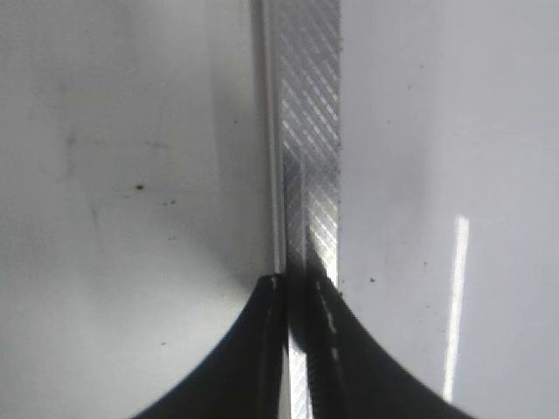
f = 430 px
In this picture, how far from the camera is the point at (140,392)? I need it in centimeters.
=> 12.9 cm from the camera.
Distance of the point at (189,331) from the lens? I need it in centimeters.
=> Its depth is about 12.8 cm.
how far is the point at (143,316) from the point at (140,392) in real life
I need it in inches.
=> roughly 1.0 in
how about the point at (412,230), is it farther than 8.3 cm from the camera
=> Yes.
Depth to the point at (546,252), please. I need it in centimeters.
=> About 14.5 cm from the camera.
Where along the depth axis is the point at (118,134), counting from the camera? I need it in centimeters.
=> Estimated at 10.9 cm.
